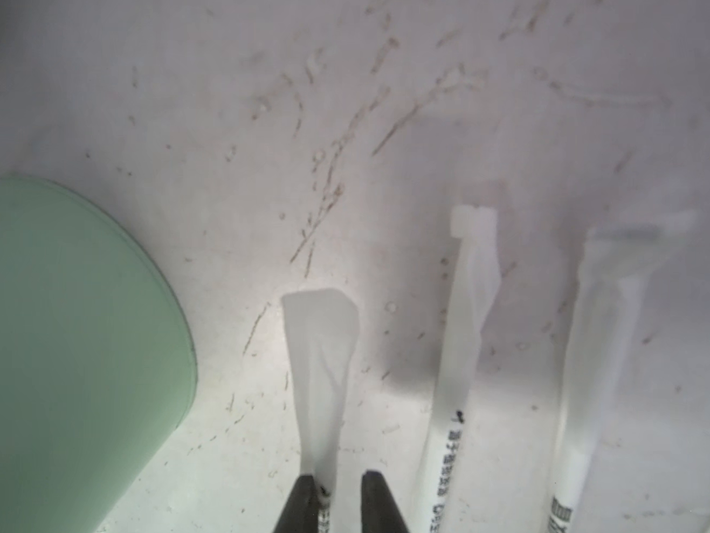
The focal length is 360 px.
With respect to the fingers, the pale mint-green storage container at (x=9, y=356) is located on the left.
